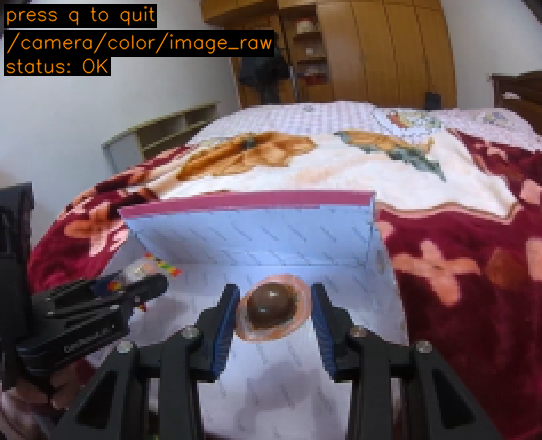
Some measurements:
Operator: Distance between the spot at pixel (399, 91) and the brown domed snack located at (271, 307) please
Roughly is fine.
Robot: About 287 cm.
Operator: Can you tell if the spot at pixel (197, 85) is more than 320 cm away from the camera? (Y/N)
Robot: N.
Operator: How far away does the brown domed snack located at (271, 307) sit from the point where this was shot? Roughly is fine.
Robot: About 10 cm.
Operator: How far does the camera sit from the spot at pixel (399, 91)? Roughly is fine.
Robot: About 199 cm.
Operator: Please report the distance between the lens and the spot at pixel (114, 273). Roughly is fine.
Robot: About 17 cm.
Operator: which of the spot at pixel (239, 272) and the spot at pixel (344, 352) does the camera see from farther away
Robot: The spot at pixel (239, 272).
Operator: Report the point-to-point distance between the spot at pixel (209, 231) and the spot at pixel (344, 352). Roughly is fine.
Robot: About 18 cm.
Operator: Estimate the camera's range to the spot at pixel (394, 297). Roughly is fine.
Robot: About 12 cm.
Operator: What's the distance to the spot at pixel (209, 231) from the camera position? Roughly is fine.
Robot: About 22 cm.
